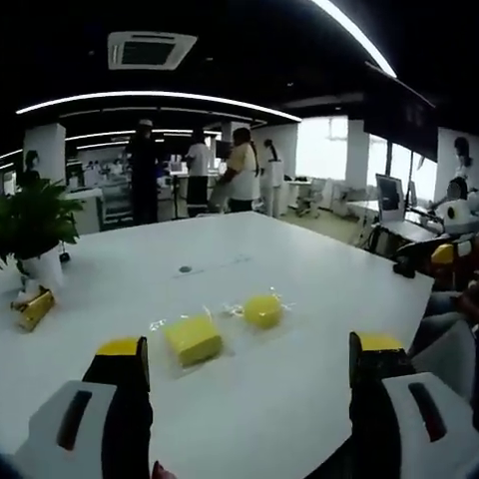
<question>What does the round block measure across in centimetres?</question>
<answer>Close to 8.3 cm.</answer>
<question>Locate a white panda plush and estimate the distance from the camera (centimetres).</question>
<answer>The camera can't see the white panda plush from here.</answer>
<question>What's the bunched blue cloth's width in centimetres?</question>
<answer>I don't see a bunched blue cloth.</answer>
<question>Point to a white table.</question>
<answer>(253, 380)</answer>
